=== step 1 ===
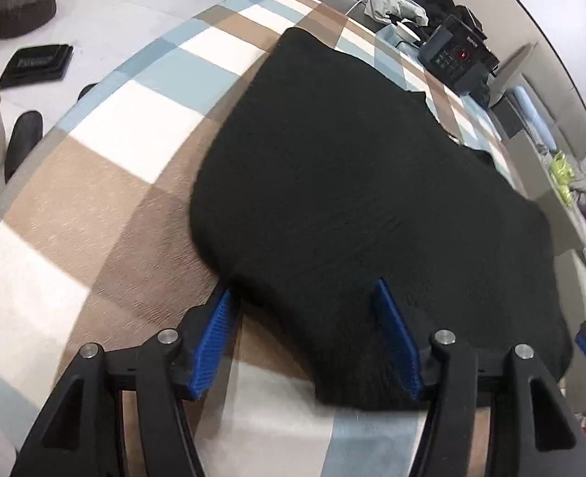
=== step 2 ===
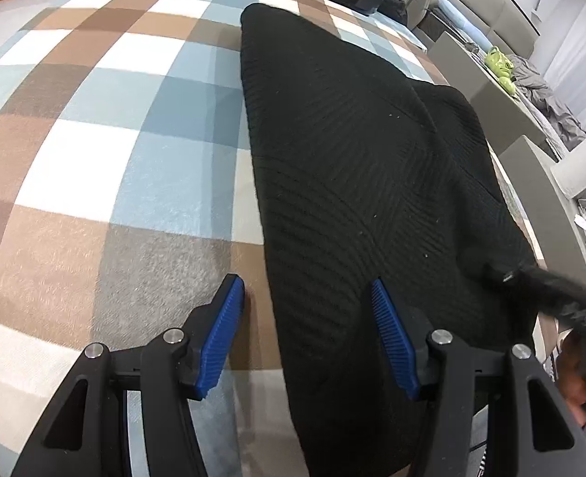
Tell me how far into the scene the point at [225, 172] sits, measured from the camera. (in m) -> It's 0.174 m away.
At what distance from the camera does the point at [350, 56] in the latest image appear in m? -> 0.248 m, roughly.
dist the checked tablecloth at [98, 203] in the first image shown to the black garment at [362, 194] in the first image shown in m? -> Approximately 0.167 m.
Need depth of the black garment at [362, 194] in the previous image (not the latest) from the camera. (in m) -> 0.191 m or so.
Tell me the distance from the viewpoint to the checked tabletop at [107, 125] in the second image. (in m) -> The camera is 0.153 m from the checked tabletop at [107, 125] in the second image.
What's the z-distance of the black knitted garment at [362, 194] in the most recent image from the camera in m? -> About 0.157 m.
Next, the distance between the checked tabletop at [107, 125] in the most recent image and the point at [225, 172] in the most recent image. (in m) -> It's about 0.092 m.
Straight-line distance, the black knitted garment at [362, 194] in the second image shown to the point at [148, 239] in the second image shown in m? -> My estimate is 0.120 m.
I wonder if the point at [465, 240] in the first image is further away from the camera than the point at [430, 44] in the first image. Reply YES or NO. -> NO
